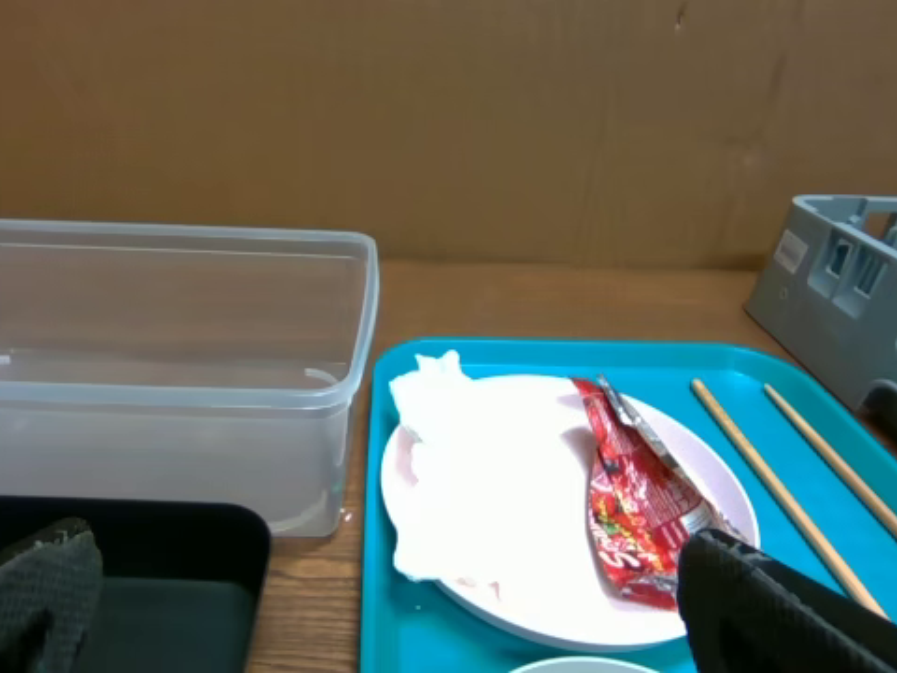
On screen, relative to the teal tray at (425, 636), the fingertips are higher.
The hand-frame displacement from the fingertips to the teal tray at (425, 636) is 14 millimeters to the right, 156 millimeters down and 106 millimeters forward.
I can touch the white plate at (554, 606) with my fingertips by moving 71 millimeters to the right, 151 millimeters down and 116 millimeters forward.
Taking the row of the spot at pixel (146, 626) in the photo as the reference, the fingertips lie above it.
